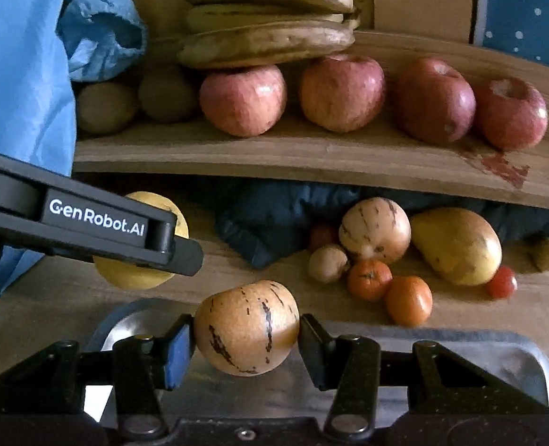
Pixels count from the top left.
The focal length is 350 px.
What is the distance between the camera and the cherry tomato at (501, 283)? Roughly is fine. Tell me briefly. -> Approximately 9 in.
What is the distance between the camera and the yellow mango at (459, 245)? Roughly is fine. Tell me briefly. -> Approximately 8 in.
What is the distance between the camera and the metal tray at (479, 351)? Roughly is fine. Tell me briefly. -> Approximately 7 in.
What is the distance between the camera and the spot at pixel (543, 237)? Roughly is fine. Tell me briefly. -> Approximately 10 in.
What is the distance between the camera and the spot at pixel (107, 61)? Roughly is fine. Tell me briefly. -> Approximately 10 in.
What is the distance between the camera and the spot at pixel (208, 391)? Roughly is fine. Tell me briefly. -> Approximately 8 in.
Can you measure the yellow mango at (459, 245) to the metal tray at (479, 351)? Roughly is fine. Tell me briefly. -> The distance is about 3 in.
